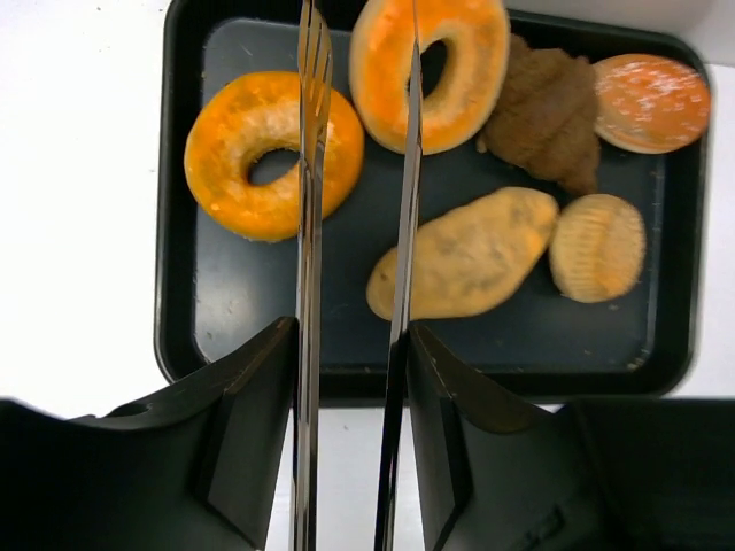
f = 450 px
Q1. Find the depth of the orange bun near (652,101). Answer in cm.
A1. 26.3 cm.

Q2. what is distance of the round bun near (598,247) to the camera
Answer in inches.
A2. 10.1 in.

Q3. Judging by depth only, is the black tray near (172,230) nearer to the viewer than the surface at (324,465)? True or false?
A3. True.

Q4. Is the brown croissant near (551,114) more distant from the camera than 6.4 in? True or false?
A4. True.

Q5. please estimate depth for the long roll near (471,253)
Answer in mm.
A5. 250 mm.

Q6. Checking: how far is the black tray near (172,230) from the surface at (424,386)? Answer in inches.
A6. 7.5 in.

